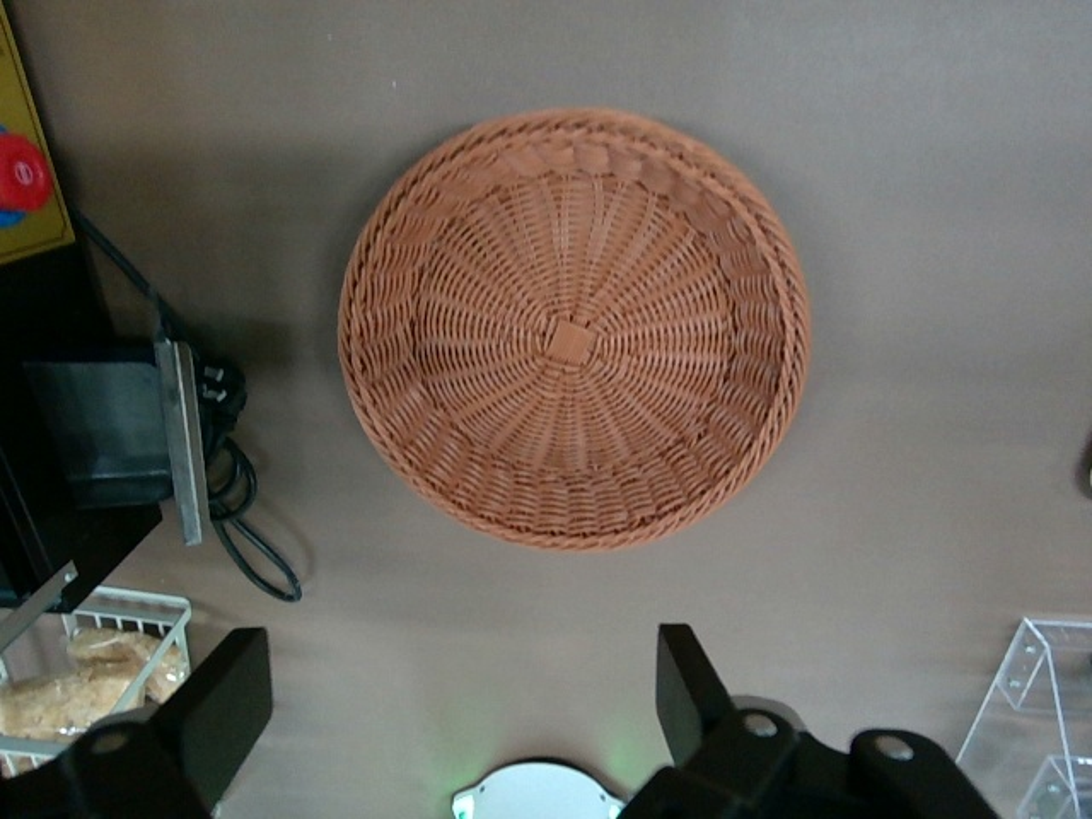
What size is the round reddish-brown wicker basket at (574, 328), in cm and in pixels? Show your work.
Real size: about 28.4 cm
Edges: (340, 329), (807, 329)
Apparent size = 807 - 340 = 467 px
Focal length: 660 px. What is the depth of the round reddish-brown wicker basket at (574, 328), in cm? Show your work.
Distance = focal length * real size / apparent size = 660 * 28.4 / 467 = 40.1 cm
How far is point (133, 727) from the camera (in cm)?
10.7
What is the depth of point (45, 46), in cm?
39.8
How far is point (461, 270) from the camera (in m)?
0.431
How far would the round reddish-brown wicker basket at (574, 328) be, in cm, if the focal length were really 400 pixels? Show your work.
Distance = focal length * real size / apparent size = 400 * 28.4 / 467 = 24.3 cm
